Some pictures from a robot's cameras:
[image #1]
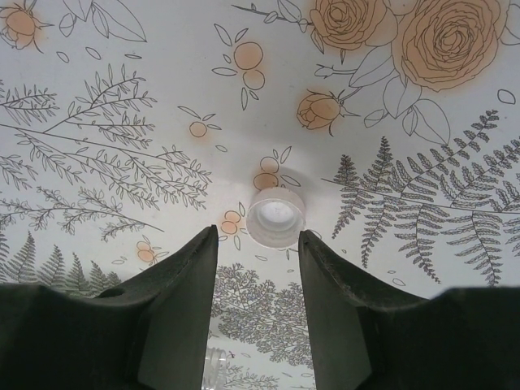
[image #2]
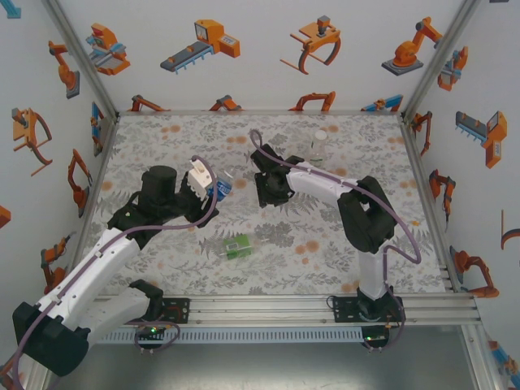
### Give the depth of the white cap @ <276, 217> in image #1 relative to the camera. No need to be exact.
0.17 meters

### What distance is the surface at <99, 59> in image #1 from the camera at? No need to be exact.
0.15 meters

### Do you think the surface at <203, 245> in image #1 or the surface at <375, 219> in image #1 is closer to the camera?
The surface at <203, 245> in image #1

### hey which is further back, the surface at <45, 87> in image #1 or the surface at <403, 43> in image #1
The surface at <45, 87> in image #1

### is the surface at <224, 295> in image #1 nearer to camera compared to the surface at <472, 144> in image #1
No

